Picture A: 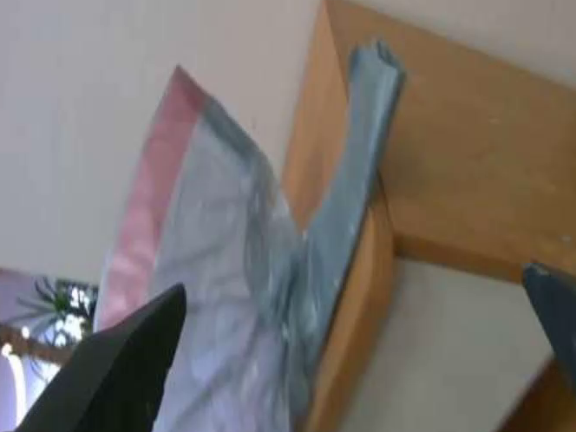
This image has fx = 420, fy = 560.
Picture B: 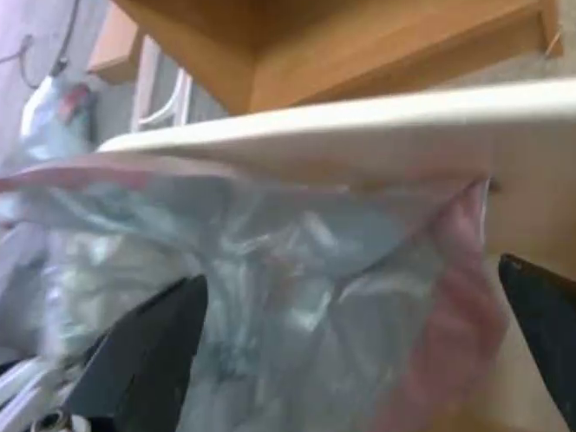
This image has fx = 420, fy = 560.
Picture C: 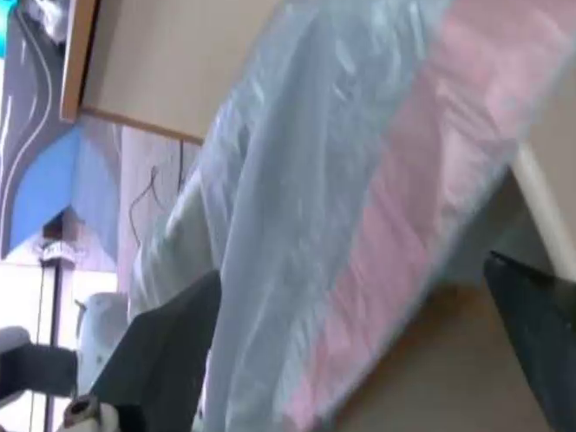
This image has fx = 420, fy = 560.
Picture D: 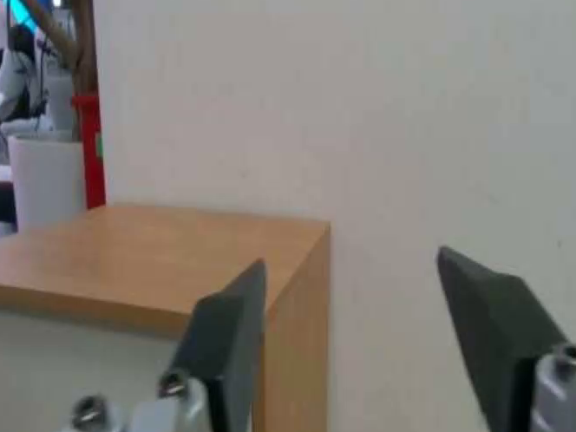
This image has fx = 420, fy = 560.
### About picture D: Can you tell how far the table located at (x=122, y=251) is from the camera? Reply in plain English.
54.7 cm, roughly.

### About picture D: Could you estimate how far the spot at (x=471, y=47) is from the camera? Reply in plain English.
The depth is 58.7 cm.

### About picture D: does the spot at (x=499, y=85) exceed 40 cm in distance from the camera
yes

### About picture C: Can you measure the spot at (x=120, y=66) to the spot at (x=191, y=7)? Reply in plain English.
Roughly 8.8 cm.

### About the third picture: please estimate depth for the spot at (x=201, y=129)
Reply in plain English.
Maybe 51.1 cm.

